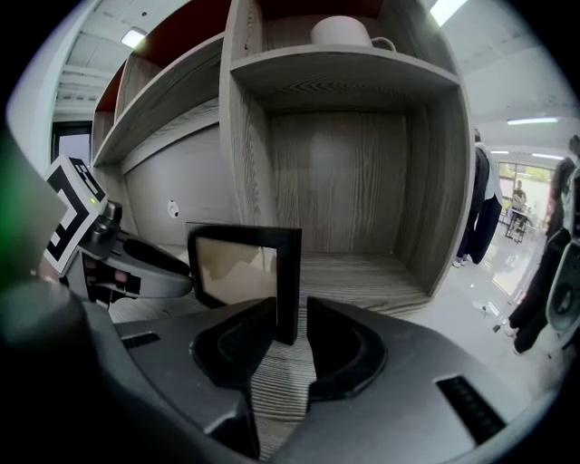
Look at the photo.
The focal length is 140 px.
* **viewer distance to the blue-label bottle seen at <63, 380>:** No blue-label bottle in this image.
